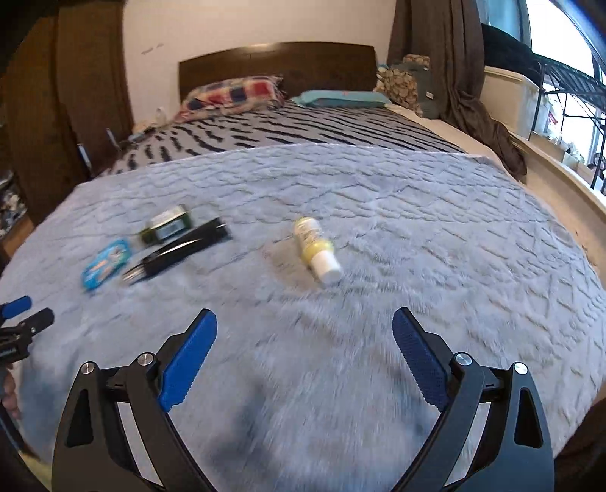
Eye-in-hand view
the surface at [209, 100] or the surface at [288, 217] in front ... surface at [288, 217]
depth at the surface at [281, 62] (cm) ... 124.6
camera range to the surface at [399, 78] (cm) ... 110.3
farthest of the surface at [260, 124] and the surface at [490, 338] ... surface at [260, 124]
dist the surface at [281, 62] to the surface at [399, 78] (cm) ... 80.7
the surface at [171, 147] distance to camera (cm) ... 77.0
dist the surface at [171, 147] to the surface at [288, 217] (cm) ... 78.5
